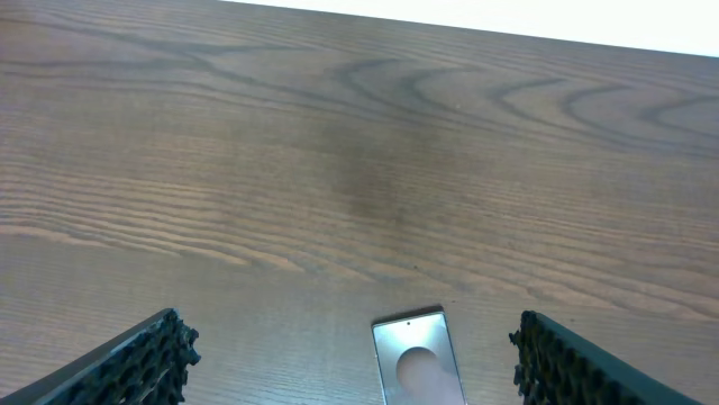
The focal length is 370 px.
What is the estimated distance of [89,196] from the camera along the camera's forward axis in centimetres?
41.1

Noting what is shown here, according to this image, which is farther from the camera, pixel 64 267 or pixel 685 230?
pixel 685 230

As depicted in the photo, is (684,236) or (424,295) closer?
(424,295)

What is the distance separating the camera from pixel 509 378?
0.366m

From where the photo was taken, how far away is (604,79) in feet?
1.574

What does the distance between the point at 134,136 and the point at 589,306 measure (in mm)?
554

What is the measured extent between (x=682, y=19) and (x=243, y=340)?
2.112 feet

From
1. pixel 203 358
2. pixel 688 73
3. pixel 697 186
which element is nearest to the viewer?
pixel 203 358

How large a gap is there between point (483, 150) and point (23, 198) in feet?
1.757

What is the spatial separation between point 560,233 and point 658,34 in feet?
1.024

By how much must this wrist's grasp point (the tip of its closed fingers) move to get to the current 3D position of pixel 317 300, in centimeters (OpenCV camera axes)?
(-4.6, 6.9, 28.9)

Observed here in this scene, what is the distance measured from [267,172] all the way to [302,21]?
22.4 centimetres

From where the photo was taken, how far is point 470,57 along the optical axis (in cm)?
48.4

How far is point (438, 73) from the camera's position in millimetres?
475

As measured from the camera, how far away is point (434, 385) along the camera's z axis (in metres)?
0.361

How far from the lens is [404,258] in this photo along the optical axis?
0.400m

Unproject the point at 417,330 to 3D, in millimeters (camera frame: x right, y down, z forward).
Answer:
(55, 129, 368)

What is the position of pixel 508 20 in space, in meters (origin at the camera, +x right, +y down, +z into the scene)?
(0.195, -0.243, 0.484)

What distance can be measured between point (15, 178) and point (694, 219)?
0.790 m

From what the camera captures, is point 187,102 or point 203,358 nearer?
point 203,358

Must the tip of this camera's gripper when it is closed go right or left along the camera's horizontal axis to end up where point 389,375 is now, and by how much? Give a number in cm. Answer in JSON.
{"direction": "right", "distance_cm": 2.8}

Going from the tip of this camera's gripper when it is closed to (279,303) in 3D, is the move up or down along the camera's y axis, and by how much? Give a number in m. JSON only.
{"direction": "down", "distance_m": 0.071}

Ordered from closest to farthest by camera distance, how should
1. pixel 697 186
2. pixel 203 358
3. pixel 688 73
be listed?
pixel 203 358, pixel 697 186, pixel 688 73

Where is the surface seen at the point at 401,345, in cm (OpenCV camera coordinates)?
(3.9, 14.3, 36.5)

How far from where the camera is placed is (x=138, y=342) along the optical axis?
7.5 centimetres

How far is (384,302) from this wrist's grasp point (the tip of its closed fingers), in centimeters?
30.0

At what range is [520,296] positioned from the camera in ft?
1.282
